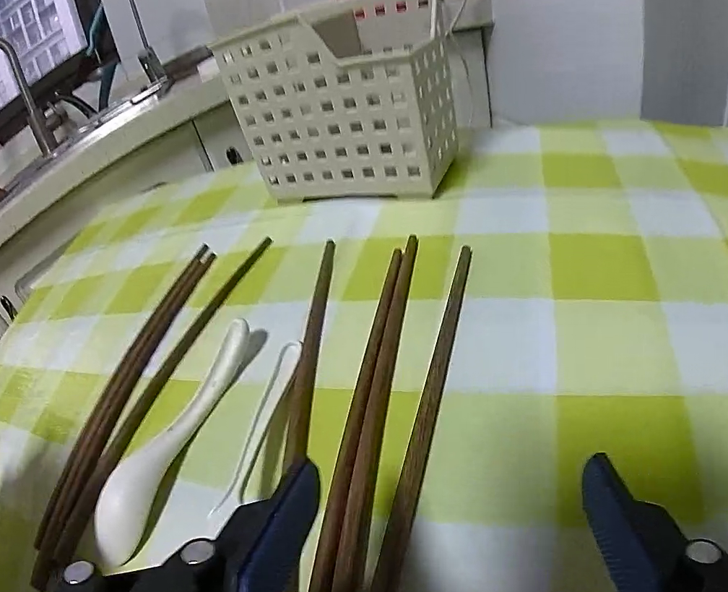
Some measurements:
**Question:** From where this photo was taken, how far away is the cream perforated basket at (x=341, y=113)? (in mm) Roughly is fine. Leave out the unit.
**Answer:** 280

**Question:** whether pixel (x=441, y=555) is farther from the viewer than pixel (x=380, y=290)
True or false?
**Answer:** false

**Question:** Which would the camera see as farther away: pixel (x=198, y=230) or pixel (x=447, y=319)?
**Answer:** pixel (x=198, y=230)

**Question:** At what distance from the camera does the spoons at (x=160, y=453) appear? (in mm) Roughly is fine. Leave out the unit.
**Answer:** 190

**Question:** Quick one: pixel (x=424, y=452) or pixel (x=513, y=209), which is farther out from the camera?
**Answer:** pixel (x=513, y=209)

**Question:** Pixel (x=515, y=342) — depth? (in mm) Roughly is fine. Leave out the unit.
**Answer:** 193

